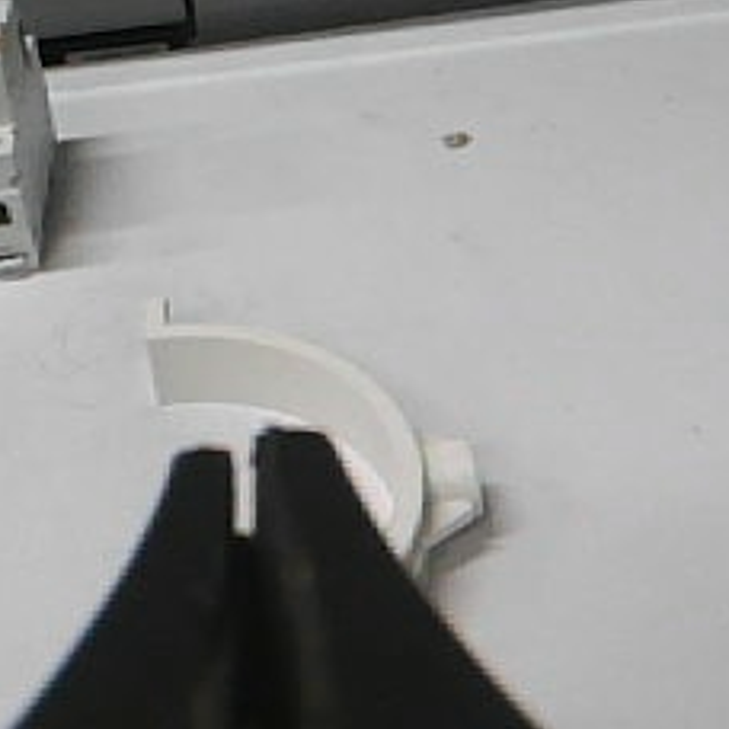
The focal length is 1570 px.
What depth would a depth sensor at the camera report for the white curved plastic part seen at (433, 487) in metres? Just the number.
0.343
